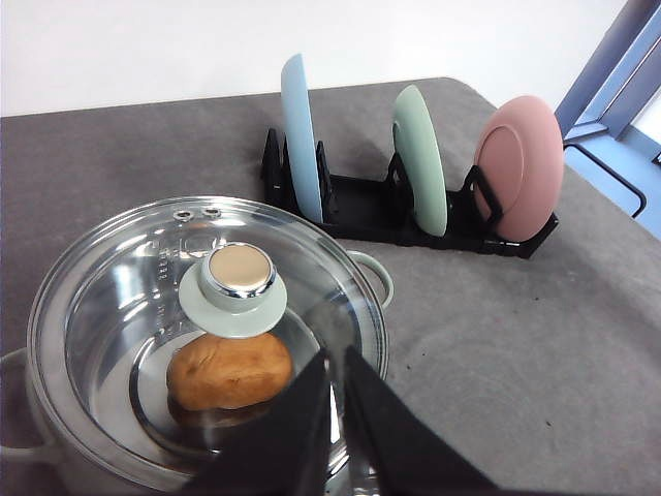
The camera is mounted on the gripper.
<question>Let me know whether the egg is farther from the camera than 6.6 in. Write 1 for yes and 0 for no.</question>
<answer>No egg in view, so I can't say.</answer>
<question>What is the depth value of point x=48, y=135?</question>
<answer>The depth is 23.9 in.</answer>
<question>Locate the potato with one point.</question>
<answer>x=229, y=369</answer>
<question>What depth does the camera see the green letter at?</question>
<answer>I can't answer that: there isn't a green letter in the photo.</answer>
